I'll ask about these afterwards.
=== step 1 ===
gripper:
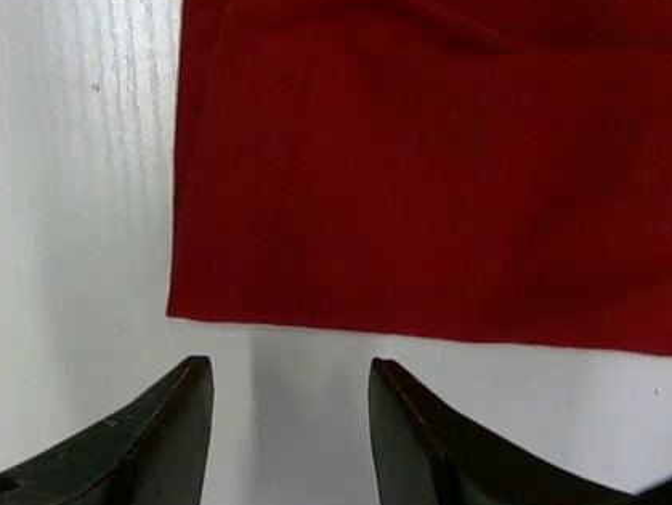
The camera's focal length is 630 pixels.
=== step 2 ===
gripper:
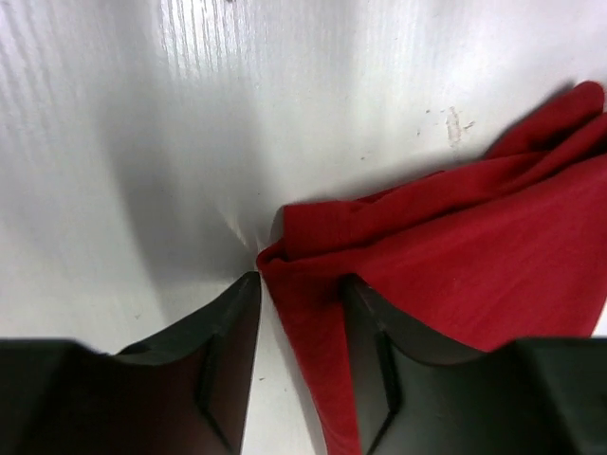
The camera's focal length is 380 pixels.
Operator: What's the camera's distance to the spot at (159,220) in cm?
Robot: 12.7 centimetres.
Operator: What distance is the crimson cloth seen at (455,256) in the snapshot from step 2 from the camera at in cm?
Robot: 16.8 centimetres.
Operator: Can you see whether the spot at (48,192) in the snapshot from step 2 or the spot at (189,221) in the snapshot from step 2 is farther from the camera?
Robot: The spot at (189,221) in the snapshot from step 2.
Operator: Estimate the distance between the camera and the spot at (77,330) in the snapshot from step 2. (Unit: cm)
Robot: 13.5 centimetres.
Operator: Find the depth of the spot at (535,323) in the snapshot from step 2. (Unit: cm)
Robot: 23.2 centimetres.
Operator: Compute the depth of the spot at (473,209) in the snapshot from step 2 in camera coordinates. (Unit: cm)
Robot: 16.0 centimetres.
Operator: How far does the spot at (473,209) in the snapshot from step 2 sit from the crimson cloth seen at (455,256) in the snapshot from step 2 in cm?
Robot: 2.3 centimetres.
